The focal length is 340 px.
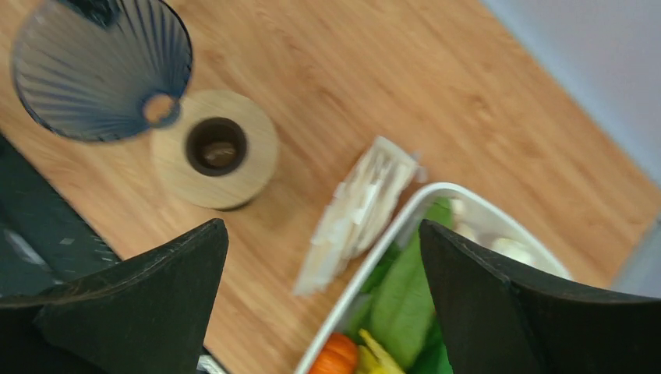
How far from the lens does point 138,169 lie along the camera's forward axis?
446 millimetres

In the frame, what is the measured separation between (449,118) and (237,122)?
14.22 inches

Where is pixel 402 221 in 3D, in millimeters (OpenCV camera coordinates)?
(93, 45, 413)

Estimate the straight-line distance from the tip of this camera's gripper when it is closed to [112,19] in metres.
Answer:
0.176

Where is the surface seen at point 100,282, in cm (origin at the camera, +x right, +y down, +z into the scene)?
(-5.3, 2.3, 7.7)

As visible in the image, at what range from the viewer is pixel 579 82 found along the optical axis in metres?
0.592

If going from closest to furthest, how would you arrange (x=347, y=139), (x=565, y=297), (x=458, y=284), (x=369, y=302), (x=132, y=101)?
(x=565, y=297) < (x=458, y=284) < (x=132, y=101) < (x=369, y=302) < (x=347, y=139)

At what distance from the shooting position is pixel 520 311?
0.230 feet

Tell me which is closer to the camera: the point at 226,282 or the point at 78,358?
the point at 78,358

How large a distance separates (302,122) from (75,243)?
1.096 feet

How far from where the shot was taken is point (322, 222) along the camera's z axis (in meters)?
0.368

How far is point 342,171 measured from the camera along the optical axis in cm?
49.7

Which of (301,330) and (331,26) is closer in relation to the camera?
(301,330)

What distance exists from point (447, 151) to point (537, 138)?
0.176 m

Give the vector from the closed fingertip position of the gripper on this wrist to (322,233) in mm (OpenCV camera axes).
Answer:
(1, 35, 217)

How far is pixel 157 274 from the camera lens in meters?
0.085

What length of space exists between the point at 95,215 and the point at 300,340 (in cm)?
31.3

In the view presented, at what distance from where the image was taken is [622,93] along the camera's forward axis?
0.555m

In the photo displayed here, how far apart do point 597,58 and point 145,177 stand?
72.6 centimetres

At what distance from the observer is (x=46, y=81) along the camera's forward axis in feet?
0.617

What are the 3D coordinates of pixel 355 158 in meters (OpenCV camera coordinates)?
(0.043, -0.040, 0.504)

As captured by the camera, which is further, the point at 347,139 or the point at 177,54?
the point at 347,139

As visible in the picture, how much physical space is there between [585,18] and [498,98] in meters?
0.168

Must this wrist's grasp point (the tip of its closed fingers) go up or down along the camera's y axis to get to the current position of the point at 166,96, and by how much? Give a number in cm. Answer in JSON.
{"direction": "up", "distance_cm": 8.4}

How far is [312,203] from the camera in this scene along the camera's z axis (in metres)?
0.481

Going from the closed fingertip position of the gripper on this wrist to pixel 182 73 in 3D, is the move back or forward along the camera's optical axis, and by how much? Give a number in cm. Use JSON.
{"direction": "forward", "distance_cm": 5.3}

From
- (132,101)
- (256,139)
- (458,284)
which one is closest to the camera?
(458,284)
